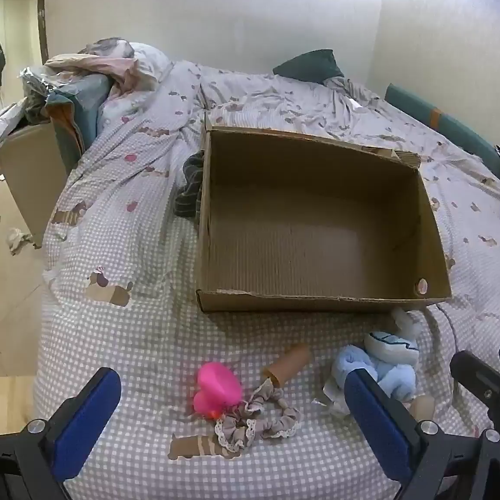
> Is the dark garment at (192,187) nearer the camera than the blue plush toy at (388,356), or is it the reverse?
The blue plush toy
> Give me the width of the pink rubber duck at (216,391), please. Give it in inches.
1.6 inches
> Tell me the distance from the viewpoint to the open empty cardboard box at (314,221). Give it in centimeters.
35.2 centimeters
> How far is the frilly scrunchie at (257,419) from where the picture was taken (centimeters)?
22.0 centimeters
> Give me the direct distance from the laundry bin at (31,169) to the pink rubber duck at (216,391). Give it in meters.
0.882 meters
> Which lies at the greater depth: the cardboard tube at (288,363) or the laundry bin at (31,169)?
The laundry bin
